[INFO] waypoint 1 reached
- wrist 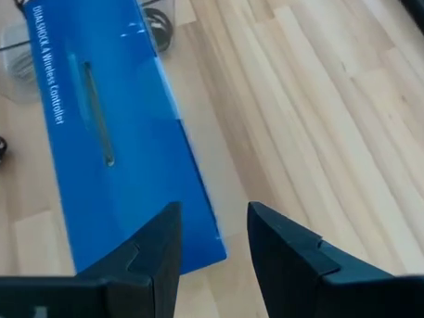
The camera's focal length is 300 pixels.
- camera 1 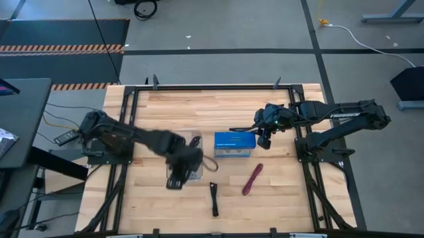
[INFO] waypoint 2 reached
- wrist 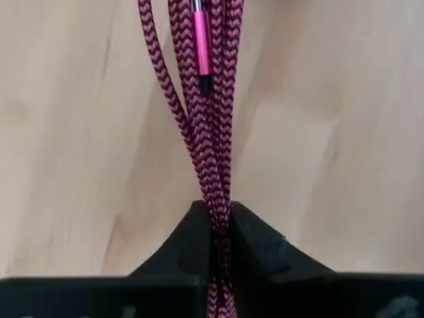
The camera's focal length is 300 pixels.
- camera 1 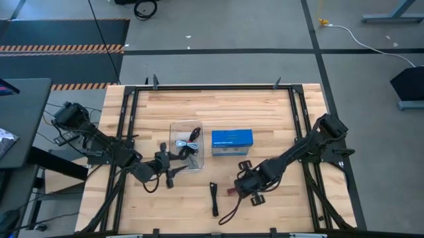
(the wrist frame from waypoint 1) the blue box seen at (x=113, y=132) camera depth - 13.9 centimeters
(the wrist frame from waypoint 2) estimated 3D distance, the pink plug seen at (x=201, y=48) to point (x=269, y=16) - 6.1 centimeters
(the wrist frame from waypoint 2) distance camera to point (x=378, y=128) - 14.6 centimeters
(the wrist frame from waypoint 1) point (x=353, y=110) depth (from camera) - 35.0 centimeters
